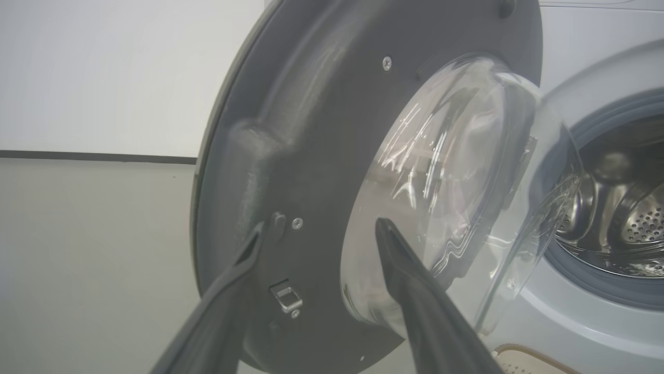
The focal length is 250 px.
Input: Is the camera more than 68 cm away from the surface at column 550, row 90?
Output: no
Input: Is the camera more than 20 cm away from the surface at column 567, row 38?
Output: yes
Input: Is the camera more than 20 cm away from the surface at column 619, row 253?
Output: yes
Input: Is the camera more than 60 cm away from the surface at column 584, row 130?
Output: no
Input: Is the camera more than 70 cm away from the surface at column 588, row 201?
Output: no
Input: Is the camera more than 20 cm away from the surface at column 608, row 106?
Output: yes
